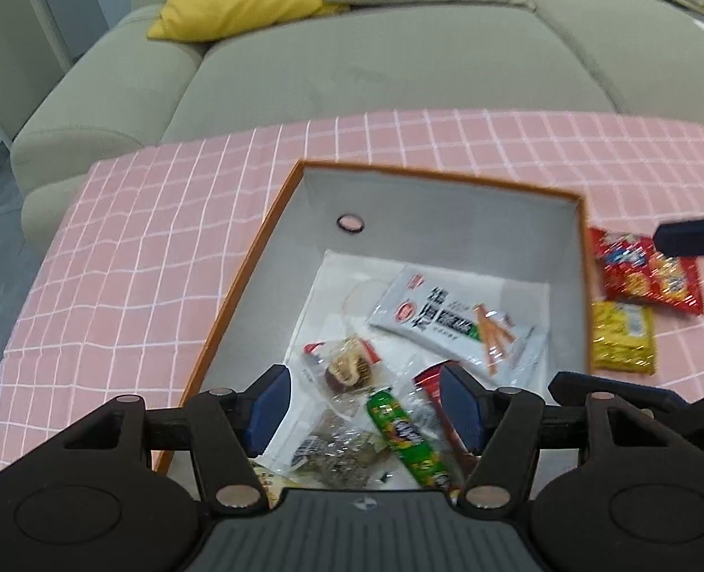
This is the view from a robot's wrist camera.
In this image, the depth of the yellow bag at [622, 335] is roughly 29.9 cm.
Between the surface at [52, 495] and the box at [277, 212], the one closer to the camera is the surface at [52, 495].
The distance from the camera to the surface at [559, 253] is 31.0 cm.
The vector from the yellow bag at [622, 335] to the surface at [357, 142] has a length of 36.1 cm.
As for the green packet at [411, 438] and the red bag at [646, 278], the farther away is the red bag.
